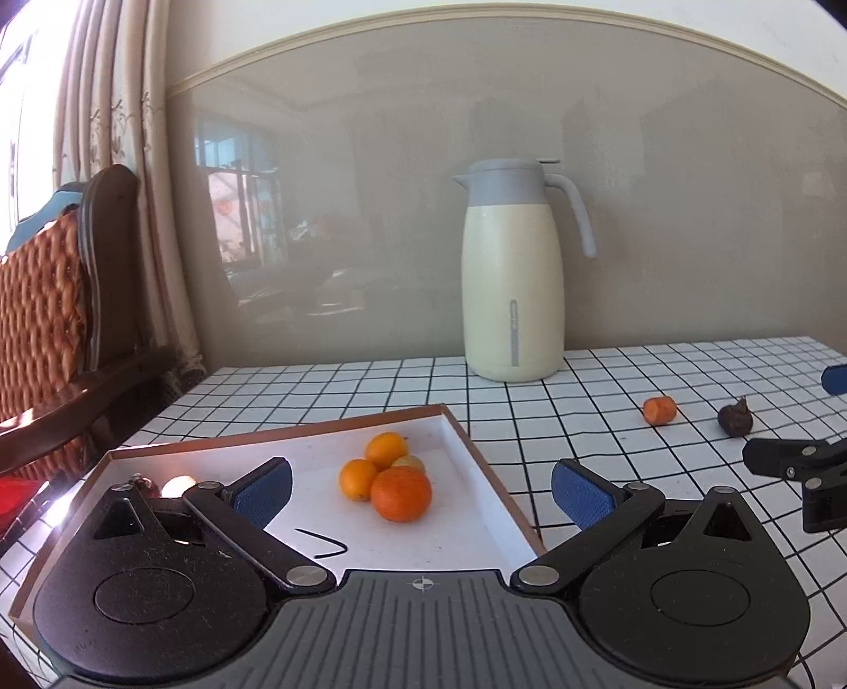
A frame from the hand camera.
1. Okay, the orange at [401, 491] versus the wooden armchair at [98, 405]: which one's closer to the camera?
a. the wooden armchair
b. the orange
b
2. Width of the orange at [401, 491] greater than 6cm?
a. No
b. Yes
a
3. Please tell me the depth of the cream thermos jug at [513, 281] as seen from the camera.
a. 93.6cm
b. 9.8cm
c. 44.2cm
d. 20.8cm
c
